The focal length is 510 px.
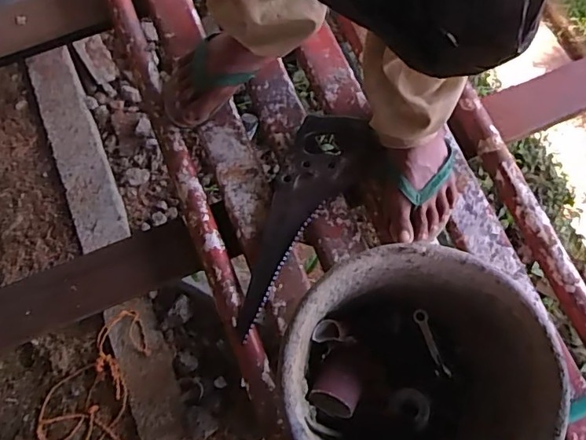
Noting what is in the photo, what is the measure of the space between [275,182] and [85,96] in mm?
1514

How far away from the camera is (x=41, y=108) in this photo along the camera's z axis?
6.399 feet

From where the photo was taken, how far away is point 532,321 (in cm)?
53.9

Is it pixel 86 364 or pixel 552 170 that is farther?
pixel 552 170

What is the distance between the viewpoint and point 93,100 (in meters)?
1.996

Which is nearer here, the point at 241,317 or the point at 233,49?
the point at 241,317

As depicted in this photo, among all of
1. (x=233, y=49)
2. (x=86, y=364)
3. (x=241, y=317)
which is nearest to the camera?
(x=241, y=317)

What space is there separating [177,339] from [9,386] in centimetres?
56.4

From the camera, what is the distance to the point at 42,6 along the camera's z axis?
94.5cm

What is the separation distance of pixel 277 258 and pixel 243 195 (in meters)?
0.113

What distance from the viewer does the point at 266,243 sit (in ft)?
2.457

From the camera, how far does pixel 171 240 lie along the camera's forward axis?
2.596 feet

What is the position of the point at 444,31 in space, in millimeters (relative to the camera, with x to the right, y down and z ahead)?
(103, -127, 346)

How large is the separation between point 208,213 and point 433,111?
0.356 meters

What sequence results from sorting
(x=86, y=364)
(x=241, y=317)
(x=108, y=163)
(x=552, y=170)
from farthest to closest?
(x=552, y=170), (x=108, y=163), (x=86, y=364), (x=241, y=317)

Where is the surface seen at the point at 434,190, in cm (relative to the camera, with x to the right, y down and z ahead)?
(20.7, -4.3, 75.0)

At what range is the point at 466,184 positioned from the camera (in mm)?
789

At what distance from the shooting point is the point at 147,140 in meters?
1.891

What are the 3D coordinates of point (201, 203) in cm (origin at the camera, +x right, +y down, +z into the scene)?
(-14.0, -2.5, 78.2)

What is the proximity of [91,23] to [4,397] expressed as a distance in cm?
129.0

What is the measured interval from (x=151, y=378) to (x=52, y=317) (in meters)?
0.939

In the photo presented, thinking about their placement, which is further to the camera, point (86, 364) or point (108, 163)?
point (108, 163)

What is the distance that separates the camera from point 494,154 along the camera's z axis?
807mm
